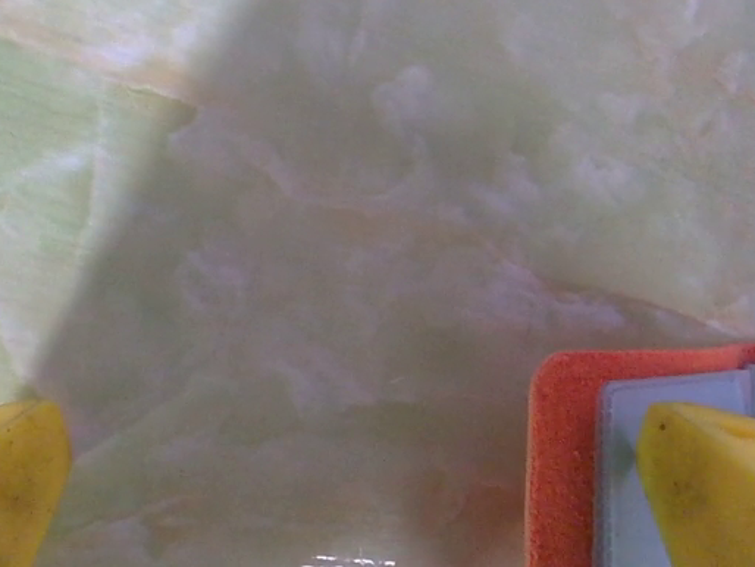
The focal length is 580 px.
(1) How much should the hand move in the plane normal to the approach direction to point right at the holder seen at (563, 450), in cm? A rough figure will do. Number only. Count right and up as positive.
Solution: [+4, -2]
